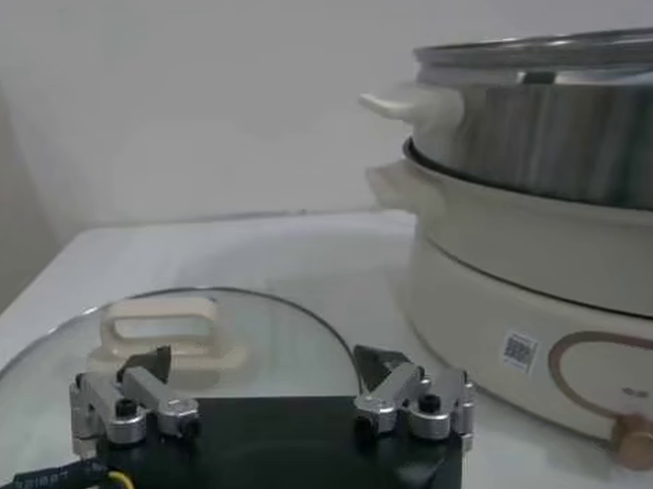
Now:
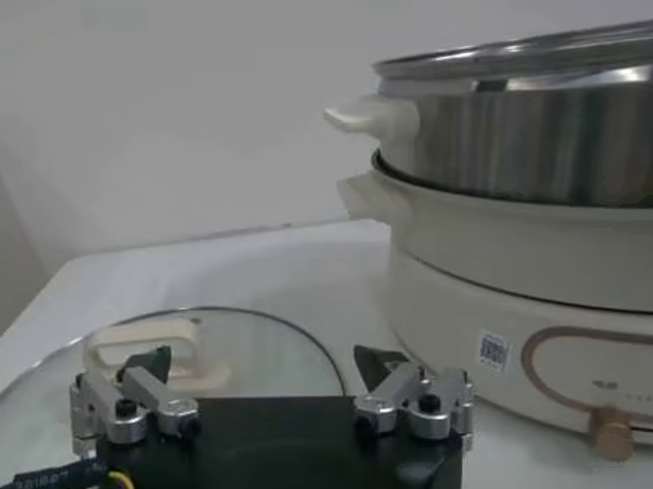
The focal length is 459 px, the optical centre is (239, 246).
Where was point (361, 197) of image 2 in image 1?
[391, 186]
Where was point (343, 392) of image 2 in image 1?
[357, 385]
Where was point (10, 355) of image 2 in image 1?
[22, 322]
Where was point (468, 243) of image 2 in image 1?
[502, 239]
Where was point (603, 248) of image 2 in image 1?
[648, 254]
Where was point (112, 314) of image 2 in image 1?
[125, 288]
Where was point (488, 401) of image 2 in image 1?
[511, 404]
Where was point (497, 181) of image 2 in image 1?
[541, 178]
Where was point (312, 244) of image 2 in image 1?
[329, 231]
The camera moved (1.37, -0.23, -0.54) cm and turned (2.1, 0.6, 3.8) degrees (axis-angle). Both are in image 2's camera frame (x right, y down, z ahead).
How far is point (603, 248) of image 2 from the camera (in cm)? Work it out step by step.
In image 1: (648, 254)
Lens distortion: small
Without the rotation = (648, 254) rotated by (-2.1, -0.6, -3.8) degrees = (640, 244)
Disparity in x = 640 − 603 = 37 px
Pixels from centre = 640 − 239 = 401 px
Depth = (focal length × move right − pixels from centre × move ahead) / disparity = (459 × 1.37 − 401 × (-0.54)) / 37 = (628.83 − (-216.54)) / 37 = 845.37 / 37 = 22.8 cm
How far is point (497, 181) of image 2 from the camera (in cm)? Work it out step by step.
In image 1: (541, 178)
Lens distortion: small
Without the rotation = (541, 178) rotated by (-2.1, -0.6, -3.8) degrees = (528, 176)
Disparity in x = 528 − 497 = 31 px
Pixels from centre = 528 − 239 = 289 px
Depth = (focal length × move right − pixels from centre × move ahead) / disparity = (459 × 1.37 − 289 × (-0.54)) / 31 = (628.83 − (-156.06)) / 31 = 784.89 / 31 = 25.3 cm
